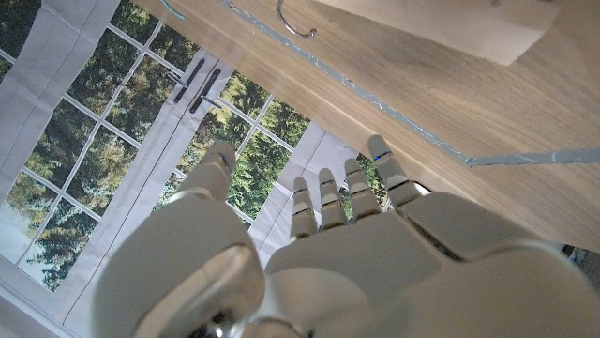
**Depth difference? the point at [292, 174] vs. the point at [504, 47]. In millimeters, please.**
431

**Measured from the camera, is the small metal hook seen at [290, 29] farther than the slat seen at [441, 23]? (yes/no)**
yes

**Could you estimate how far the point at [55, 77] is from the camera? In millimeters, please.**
536

